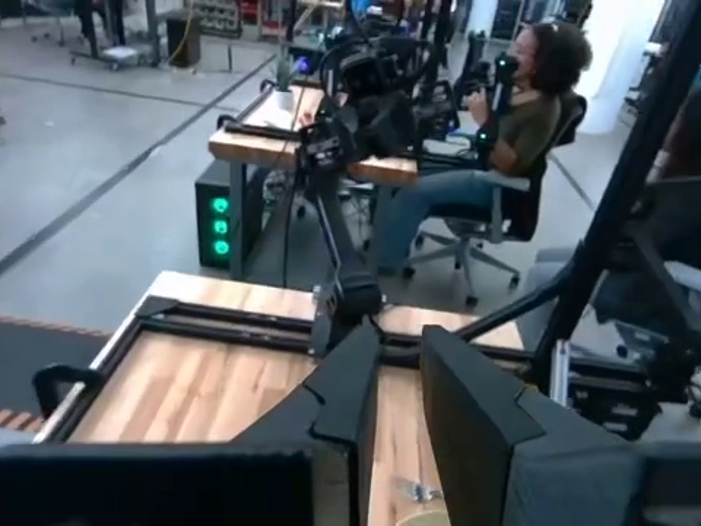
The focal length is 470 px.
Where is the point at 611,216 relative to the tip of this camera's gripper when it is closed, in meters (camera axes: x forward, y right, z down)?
(0.554, 0.360, -0.086)

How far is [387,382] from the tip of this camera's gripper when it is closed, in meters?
0.745

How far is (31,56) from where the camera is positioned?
5181mm

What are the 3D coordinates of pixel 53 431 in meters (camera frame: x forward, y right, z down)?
(0.652, -0.407, 0.231)

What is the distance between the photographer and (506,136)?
1905mm

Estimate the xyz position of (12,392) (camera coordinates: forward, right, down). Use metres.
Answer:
(1.628, -1.154, 0.442)

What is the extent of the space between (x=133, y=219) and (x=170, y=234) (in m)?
0.271

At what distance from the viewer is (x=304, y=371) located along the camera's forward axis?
824mm

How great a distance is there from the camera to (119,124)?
393.5 centimetres

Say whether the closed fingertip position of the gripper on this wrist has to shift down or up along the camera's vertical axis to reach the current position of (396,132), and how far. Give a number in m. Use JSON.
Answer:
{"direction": "up", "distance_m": 0.175}

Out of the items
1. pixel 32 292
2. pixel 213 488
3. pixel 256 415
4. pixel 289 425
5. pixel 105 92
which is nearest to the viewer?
pixel 213 488

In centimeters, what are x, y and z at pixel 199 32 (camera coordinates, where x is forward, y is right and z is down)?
(556.3, -176.2, -268.6)

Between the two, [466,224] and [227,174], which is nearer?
[466,224]

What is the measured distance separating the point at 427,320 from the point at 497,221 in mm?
1157

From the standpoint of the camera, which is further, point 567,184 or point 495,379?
point 567,184

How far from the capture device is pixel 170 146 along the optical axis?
3.693 m

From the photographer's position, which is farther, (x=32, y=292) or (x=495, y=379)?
(x=32, y=292)

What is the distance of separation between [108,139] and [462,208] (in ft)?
9.629

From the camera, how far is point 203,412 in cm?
73.0

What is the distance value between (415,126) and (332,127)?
99 mm

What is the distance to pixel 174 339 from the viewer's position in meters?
0.851

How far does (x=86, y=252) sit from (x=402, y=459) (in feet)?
7.375

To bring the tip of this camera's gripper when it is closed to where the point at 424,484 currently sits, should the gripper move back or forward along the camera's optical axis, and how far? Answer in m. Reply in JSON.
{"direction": "forward", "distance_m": 0.559}

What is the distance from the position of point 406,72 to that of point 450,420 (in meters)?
0.565

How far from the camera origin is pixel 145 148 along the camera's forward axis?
360.3 centimetres

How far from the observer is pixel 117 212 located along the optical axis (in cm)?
277.1

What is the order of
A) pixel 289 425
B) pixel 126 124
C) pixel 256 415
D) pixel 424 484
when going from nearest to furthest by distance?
pixel 289 425, pixel 424 484, pixel 256 415, pixel 126 124
